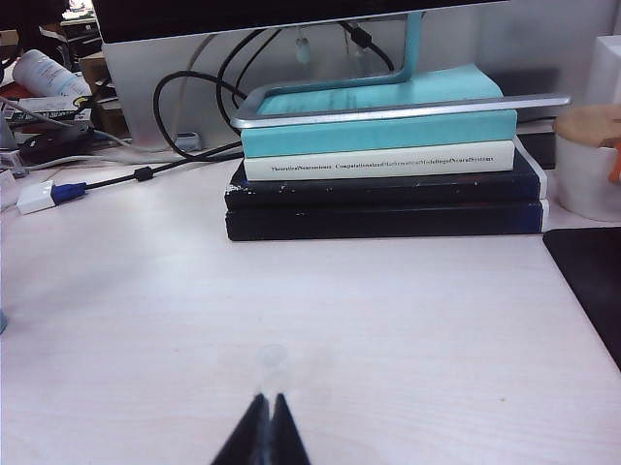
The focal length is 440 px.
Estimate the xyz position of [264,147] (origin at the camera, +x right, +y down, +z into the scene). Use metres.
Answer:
(-0.049, -0.080, 0.422)

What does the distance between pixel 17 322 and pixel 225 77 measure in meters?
0.389

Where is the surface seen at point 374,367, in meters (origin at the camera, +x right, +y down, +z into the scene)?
(0.037, 0.087, 0.281)

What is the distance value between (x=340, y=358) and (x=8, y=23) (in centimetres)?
79.8

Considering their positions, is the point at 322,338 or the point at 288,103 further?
the point at 288,103

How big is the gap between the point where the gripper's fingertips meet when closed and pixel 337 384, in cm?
18.8

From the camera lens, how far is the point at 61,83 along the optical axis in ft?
2.518

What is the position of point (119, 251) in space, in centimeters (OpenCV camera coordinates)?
(-19.4, 2.0, 43.9)

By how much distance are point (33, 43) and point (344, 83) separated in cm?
59.8

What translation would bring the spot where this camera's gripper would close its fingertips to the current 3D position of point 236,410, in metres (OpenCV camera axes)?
(-0.039, 0.070, 0.169)

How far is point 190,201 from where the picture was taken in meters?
0.522

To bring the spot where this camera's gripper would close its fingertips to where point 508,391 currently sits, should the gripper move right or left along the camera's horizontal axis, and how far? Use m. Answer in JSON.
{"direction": "right", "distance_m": 0.120}

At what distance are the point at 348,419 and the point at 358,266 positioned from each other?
5.83 inches

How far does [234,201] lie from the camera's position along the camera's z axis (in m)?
0.423

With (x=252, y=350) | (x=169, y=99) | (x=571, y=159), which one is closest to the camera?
(x=252, y=350)

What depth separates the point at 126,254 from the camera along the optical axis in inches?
17.00

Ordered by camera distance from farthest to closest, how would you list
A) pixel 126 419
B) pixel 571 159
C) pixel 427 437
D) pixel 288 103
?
pixel 288 103 > pixel 571 159 > pixel 126 419 > pixel 427 437

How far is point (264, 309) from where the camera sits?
34.1cm

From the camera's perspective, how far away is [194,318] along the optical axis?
0.340 m

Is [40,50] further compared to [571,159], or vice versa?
[40,50]

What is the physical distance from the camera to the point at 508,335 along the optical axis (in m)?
0.293

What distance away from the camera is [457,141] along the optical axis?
1.299 feet

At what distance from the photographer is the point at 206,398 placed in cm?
27.4

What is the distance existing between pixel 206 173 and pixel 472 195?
0.353 meters

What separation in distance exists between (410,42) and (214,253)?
0.304 metres

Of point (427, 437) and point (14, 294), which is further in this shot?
point (14, 294)

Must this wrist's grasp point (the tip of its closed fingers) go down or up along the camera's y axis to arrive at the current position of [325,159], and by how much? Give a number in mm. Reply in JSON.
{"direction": "up", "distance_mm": 105}
